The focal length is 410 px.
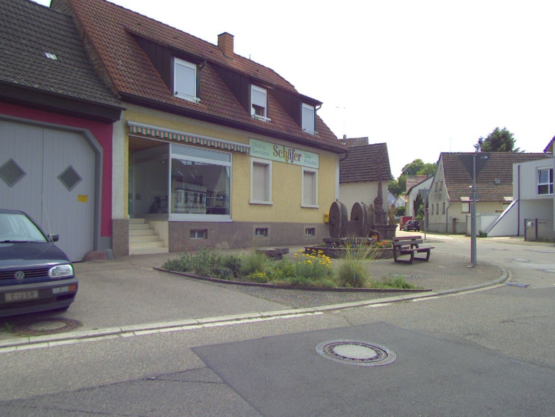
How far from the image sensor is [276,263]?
34.3 feet

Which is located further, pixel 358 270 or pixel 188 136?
pixel 188 136

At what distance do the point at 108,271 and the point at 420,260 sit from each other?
357 inches

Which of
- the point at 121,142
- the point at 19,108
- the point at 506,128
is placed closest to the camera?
the point at 19,108

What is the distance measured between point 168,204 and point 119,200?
1811mm

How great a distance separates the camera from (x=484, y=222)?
4022cm

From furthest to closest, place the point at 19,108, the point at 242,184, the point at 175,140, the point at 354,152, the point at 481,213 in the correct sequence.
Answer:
1. the point at 481,213
2. the point at 354,152
3. the point at 242,184
4. the point at 175,140
5. the point at 19,108

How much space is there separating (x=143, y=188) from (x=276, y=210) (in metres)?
5.93

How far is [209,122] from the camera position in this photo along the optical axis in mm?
15087

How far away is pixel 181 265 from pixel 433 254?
31.3 ft

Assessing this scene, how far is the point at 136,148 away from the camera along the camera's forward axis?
15019mm

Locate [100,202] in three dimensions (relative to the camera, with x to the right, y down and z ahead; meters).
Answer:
(-5.30, -0.18, 11.82)

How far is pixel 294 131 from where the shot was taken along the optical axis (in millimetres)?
18575

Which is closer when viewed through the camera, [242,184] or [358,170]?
[242,184]

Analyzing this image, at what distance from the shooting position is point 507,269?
37.8 ft

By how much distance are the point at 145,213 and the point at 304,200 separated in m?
8.21

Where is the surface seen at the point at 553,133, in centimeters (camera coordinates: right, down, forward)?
(1907, -499, 2995)

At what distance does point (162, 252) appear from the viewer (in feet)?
41.5

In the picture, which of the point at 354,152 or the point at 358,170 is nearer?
the point at 358,170

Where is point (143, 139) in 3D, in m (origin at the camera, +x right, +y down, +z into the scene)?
(-4.52, -2.22, 13.45)

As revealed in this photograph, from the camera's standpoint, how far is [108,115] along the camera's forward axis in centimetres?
1155

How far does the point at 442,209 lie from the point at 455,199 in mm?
1796

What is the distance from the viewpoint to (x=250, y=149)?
16.8m
